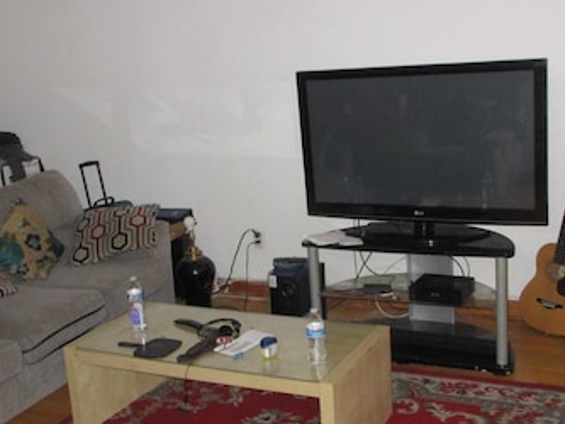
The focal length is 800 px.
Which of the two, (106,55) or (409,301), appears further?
(106,55)

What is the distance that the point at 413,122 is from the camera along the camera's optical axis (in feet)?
12.7

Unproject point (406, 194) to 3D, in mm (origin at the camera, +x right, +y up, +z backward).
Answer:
(615, 88, -3955)

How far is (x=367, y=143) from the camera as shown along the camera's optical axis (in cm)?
400

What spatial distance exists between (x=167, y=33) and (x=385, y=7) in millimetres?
1381

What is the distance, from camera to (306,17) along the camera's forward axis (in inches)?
174

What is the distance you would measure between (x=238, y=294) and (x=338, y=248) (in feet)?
4.10

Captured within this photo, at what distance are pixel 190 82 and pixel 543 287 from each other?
2.35 meters

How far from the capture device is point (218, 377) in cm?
290

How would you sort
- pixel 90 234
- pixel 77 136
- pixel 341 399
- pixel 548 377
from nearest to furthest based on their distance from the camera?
pixel 341 399 < pixel 548 377 < pixel 90 234 < pixel 77 136

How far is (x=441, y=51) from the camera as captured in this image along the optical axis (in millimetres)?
4130

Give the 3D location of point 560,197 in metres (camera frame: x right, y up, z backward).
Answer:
(1.41, 0.07, -4.04)

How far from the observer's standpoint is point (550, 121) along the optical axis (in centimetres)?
398

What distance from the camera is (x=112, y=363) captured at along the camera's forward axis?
3.12 meters

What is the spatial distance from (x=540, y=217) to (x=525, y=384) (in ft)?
2.50

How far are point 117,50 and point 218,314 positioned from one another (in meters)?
2.24

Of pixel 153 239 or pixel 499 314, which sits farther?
pixel 153 239

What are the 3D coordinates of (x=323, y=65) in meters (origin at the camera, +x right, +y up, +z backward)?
(0.23, 0.81, -4.43)

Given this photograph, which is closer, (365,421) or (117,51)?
(365,421)

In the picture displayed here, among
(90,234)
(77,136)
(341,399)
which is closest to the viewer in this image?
(341,399)

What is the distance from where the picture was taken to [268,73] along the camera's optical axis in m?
4.59

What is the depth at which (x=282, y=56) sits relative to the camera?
4.52m

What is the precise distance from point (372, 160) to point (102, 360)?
1.67 metres
